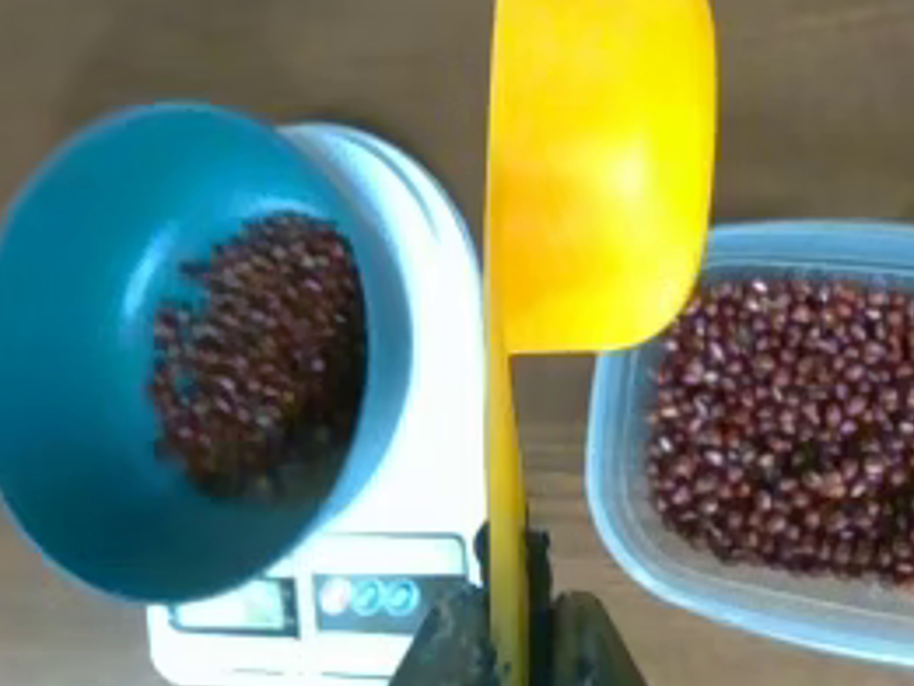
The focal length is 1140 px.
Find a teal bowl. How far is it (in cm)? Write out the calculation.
Position in the image: (169, 173)
Opposite edges: (25, 190), (327, 517)
Apparent size = sqrt((327 - 25)^2 + (517 - 190)^2) = 445 px
Physical size ≈ 16.2 cm
Depth = focal length * physical size / apparent size = 1140 * 16.2 / 445 = 41.5 cm
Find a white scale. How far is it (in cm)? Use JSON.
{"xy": [309, 631], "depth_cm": 44.2}
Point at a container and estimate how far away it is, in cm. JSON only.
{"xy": [877, 621], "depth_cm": 32.0}
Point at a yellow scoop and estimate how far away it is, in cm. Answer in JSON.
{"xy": [642, 166], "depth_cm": 12.6}
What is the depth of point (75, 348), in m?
0.442
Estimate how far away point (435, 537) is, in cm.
42.2
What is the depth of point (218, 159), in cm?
42.3
